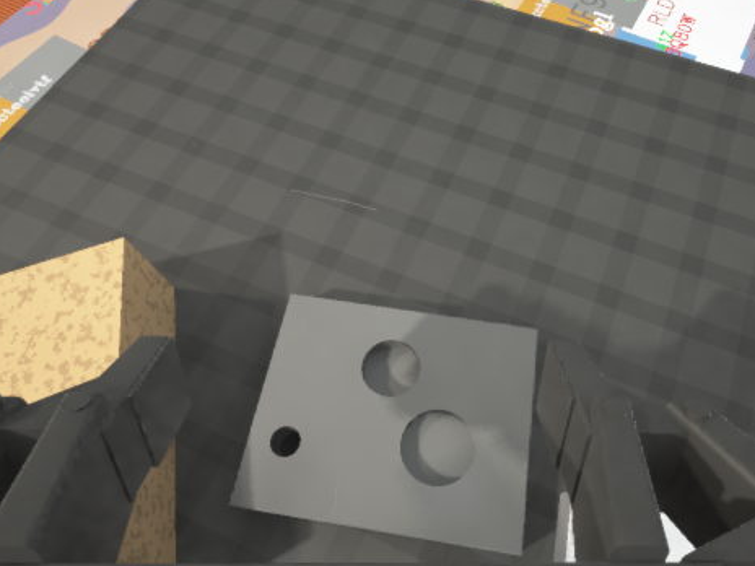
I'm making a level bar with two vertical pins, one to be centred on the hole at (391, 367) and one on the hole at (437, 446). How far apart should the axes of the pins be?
3.0 centimeters
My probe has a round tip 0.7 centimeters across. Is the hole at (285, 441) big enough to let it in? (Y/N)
Y
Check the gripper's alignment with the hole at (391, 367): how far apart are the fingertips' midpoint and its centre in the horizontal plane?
1.8 centimeters
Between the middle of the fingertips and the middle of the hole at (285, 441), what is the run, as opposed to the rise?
3.1 centimeters
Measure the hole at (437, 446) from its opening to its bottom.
0.5 centimeters
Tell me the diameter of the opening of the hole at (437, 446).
2.4 centimeters
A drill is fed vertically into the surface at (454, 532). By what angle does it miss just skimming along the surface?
89 degrees
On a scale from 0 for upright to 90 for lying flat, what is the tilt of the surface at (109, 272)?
78 degrees
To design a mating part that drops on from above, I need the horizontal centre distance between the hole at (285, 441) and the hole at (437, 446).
4.8 centimeters
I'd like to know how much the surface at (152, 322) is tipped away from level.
90 degrees
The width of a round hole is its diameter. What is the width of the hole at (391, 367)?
2.0 centimeters
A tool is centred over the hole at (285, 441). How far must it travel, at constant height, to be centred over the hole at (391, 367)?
4.1 centimeters
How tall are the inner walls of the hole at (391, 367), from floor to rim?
0.8 centimeters
